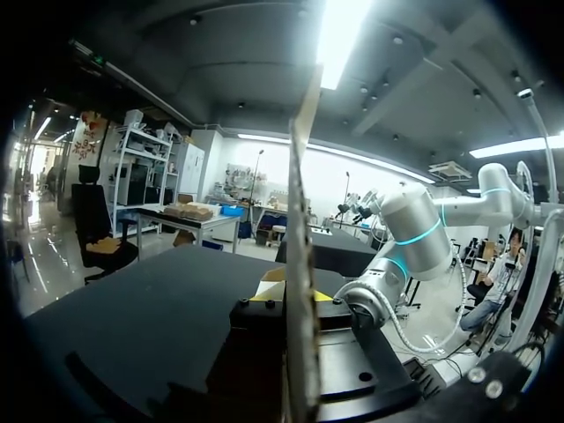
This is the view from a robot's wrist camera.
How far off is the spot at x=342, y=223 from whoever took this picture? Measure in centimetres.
391.8 centimetres.
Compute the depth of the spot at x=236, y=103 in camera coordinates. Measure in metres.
3.945 metres.
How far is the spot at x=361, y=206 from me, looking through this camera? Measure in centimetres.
145.6 centimetres.
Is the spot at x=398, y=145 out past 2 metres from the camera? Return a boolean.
True
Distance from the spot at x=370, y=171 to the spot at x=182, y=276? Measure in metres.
5.323 metres.
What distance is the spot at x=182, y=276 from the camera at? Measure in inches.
17.9 inches.
